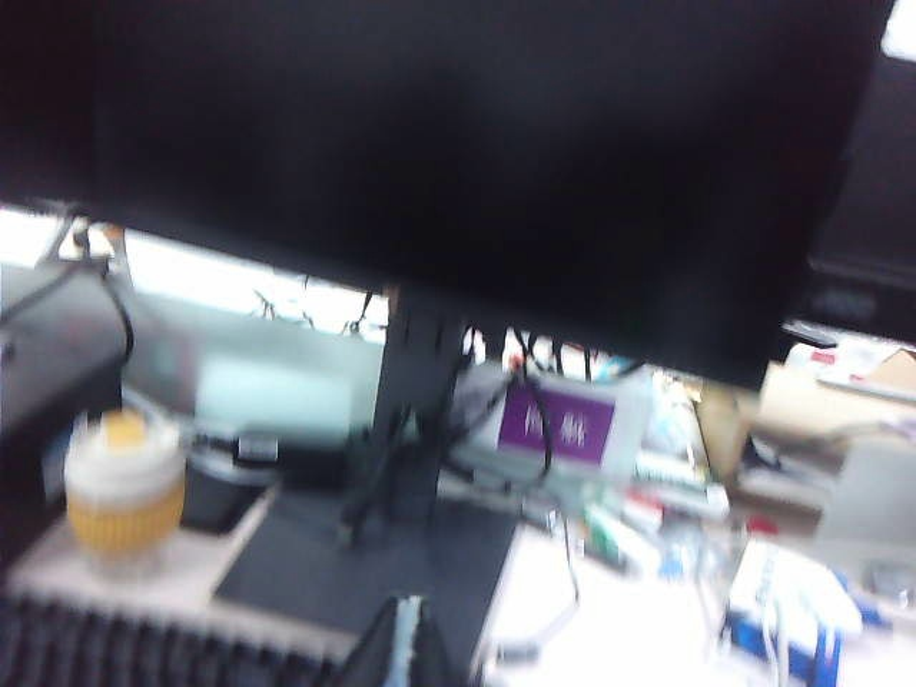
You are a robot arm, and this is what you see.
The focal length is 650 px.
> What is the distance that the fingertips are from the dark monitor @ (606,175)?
The dark monitor @ (606,175) is located 37.2 cm from the end effector's fingertips.
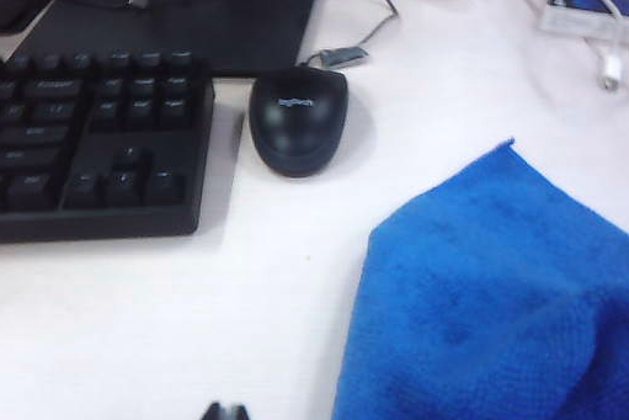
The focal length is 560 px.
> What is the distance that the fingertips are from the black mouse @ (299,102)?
The black mouse @ (299,102) is located 24.8 cm from the end effector's fingertips.
